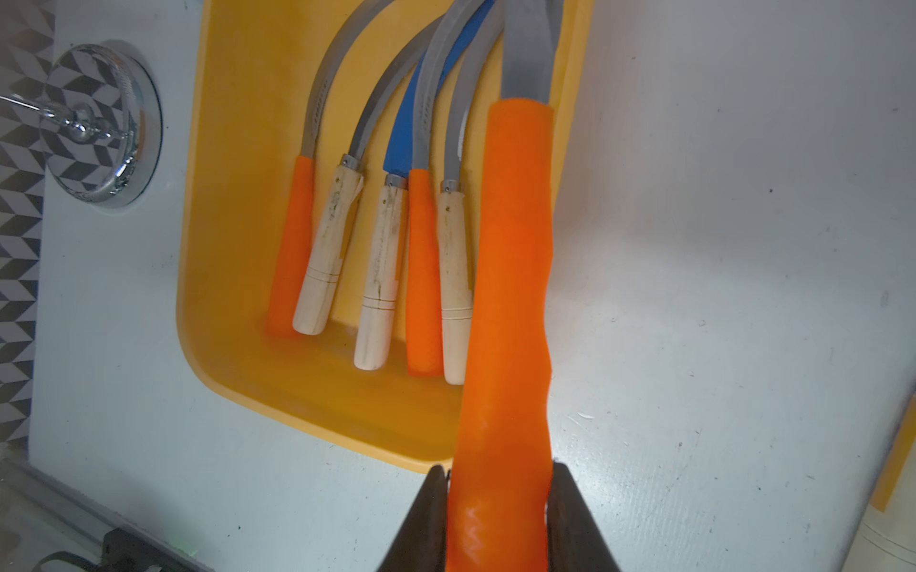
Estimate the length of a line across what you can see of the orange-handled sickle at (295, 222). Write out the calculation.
Actual span ≈ 13.8 cm
Edge pixels: (282, 335), (304, 157)
Span in the image = √((304 - 282)² + (335 - 157)²) = 179 px
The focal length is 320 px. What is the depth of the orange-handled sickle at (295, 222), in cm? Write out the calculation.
Depth = focal length × actual span / span in the image = 320 × 13.8 / 179 = 24.7 cm
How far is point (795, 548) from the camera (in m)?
0.19
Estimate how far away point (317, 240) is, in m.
0.24
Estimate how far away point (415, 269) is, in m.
0.23
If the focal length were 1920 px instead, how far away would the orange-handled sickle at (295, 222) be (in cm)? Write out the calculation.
Depth = focal length × actual span / span in the image = 1920 × 13.8 / 179 = 148.0 cm
